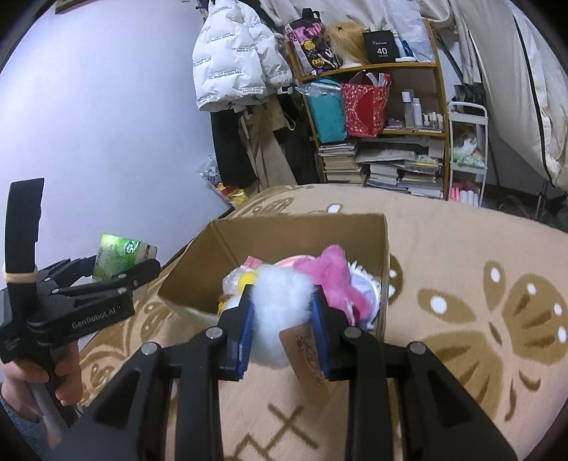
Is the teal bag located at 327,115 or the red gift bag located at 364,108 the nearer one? the red gift bag
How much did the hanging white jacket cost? Can't tell from the photo.
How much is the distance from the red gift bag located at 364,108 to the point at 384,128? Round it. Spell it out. seventeen centimetres
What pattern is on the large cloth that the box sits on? Large flowers
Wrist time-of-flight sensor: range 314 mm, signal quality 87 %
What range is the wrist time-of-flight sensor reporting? The wrist time-of-flight sensor reports a range of 314 mm.
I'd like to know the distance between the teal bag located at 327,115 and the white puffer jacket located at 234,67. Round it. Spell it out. forty-eight centimetres
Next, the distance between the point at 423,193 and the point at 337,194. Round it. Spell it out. seventy-three centimetres
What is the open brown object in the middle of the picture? It is an open box with soft, colourful things inside.
